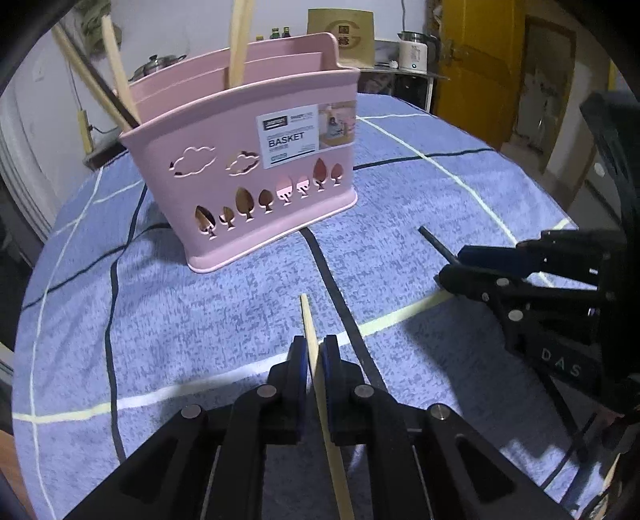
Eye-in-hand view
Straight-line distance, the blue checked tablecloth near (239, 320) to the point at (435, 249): 139 millimetres.
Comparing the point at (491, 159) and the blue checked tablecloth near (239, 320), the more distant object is the point at (491, 159).
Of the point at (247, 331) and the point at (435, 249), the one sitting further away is the point at (435, 249).
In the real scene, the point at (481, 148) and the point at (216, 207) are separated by 360 millimetres, point to point.
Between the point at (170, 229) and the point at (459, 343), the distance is 237 millimetres.
